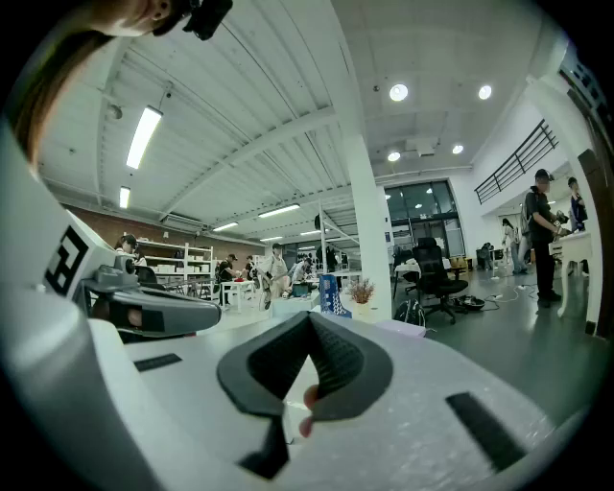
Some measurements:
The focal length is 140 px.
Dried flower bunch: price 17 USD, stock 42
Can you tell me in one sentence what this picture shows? A wide fisheye view of a bright indoor workspace with a dark gripper in the foreground, people around tables in the background, and a black office chair on the right.
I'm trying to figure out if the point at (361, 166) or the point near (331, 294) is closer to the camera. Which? It looks like the point near (331, 294) is nearer.
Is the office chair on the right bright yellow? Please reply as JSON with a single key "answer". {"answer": "no"}
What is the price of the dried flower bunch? The dried flower bunch costs 17 USD.
